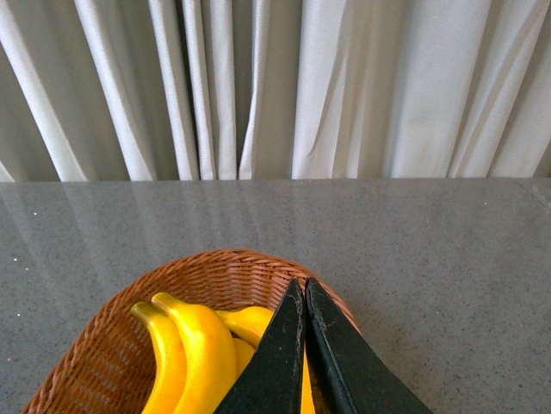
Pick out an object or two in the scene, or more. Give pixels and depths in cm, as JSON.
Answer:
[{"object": "basket", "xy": [214, 262], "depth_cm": 36.7}]

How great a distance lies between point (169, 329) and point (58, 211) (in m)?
0.405

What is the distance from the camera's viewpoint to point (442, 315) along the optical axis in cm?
37.7

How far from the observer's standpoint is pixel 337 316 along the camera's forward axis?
0.263 ft

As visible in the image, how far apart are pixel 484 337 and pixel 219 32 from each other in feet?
1.688

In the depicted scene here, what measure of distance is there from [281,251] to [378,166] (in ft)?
0.962

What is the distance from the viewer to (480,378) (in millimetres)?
316

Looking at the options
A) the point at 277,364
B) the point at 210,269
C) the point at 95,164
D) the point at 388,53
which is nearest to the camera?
the point at 277,364

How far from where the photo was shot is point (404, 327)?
0.366 meters

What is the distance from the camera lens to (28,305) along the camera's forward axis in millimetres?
399

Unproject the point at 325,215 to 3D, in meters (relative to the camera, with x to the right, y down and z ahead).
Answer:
(0.080, 0.007, 0.545)

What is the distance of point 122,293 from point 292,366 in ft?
1.011

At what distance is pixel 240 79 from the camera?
21.84 inches

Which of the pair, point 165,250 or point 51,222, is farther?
point 51,222

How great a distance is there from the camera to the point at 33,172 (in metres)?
0.675

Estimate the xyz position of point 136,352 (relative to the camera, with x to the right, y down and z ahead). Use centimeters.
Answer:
(-13.1, 13.3, 32.1)

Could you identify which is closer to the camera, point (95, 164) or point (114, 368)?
point (114, 368)

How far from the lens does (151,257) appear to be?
1.532 ft
